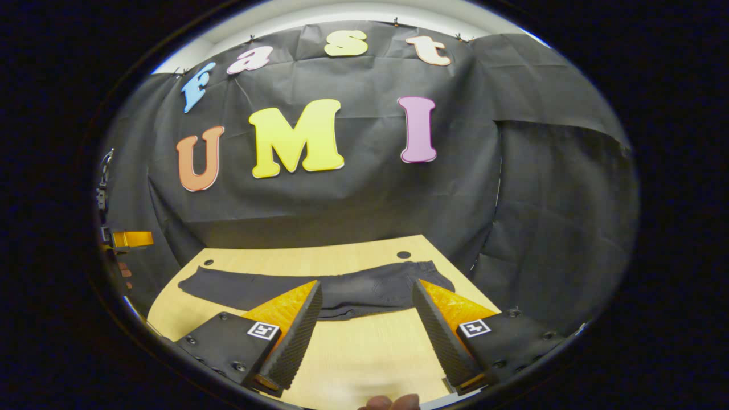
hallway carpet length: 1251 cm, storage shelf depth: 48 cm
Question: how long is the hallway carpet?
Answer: the hallway carpet is 1251 cm long.

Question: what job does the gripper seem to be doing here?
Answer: it seems to be handling or folding a dark piece of clothing on a table.

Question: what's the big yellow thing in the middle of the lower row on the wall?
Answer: it's a cut-out letter m.

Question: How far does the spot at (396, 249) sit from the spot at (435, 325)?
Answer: 64.0 centimetres.

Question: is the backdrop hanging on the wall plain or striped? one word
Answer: plain

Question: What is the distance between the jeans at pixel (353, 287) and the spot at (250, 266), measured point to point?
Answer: 41.5 centimetres.

